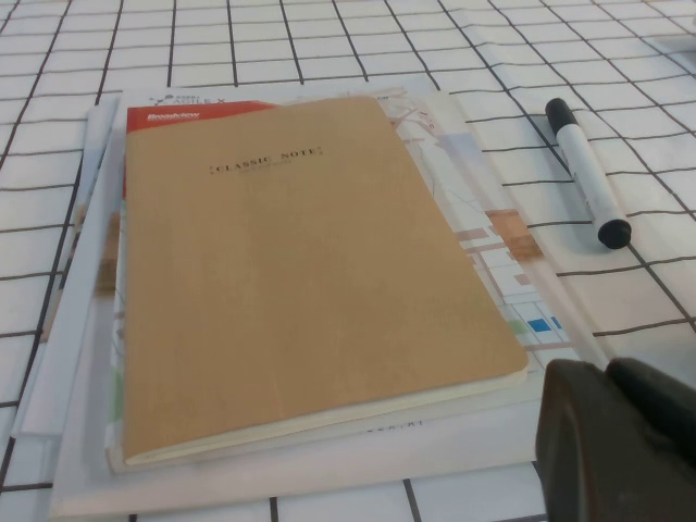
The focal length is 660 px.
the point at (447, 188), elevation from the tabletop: 0.024m
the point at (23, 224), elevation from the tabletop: 0.000m
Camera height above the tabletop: 0.214m
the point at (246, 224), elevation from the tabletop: 0.035m
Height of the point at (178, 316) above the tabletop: 0.032m
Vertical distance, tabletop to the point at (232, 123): 0.036m
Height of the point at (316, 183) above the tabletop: 0.037m
